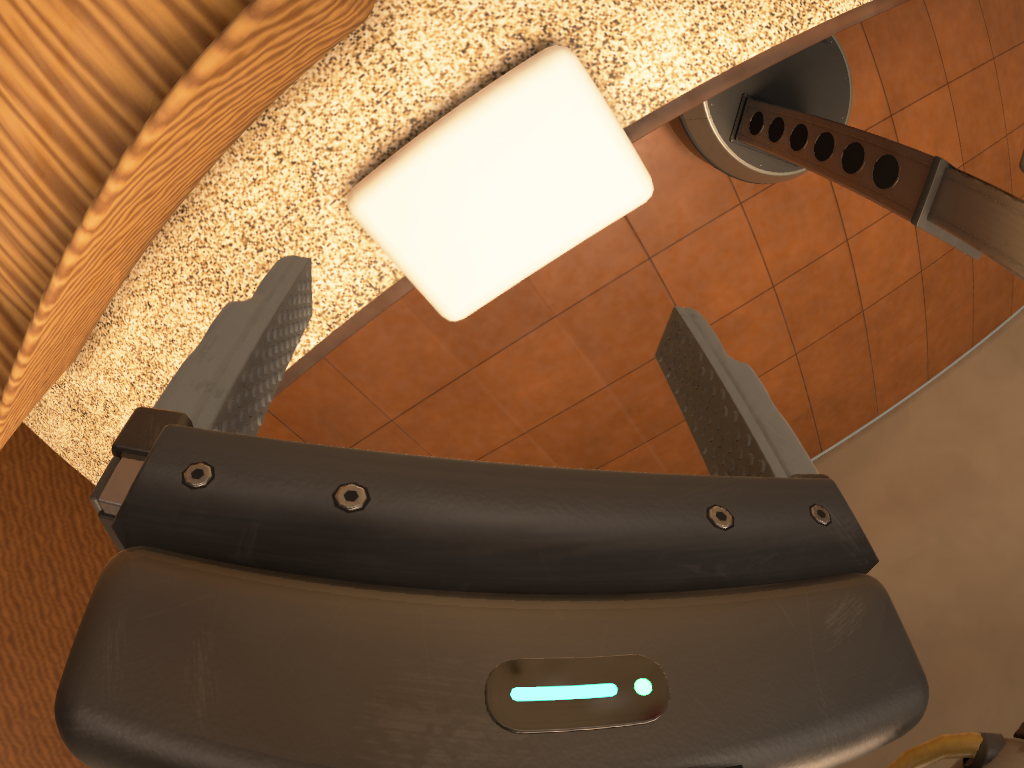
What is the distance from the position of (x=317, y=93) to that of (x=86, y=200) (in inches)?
12.11

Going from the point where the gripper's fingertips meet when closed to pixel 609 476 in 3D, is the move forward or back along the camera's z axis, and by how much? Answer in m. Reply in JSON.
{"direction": "back", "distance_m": 0.081}

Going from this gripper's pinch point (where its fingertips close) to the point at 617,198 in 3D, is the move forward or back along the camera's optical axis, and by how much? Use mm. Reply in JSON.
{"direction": "forward", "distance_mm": 300}

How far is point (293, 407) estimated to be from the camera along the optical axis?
1780mm

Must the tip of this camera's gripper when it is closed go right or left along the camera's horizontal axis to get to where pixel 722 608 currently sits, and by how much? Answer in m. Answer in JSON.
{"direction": "right", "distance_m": 0.031}

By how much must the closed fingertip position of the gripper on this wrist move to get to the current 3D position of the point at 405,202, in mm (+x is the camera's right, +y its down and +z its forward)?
(-93, -144, 288)

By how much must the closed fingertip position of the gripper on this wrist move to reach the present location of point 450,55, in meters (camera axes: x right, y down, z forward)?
(-0.051, -0.278, 0.244)

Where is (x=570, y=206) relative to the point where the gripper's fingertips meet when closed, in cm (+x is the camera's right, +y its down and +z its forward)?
(6.0, -14.3, 30.3)

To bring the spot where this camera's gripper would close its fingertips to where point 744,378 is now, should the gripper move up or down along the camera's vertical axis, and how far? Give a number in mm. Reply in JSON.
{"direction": "down", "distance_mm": 22}

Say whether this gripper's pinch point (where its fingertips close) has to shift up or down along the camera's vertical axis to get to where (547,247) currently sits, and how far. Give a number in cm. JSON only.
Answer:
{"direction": "up", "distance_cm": 10.9}

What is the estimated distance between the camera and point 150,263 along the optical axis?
1.562 ft

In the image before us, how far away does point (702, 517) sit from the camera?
0.066 meters

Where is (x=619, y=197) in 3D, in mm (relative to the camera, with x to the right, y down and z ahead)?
(102, -177, 451)

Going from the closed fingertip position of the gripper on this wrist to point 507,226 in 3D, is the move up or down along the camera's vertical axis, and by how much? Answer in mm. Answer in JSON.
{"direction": "up", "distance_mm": 125}

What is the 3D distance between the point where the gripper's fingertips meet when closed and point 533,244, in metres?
0.343

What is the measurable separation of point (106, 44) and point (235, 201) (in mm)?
242

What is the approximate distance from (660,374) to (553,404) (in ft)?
1.360

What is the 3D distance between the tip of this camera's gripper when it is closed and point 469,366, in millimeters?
1593

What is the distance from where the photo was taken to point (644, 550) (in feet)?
0.198

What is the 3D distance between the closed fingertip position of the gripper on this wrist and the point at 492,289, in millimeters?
357
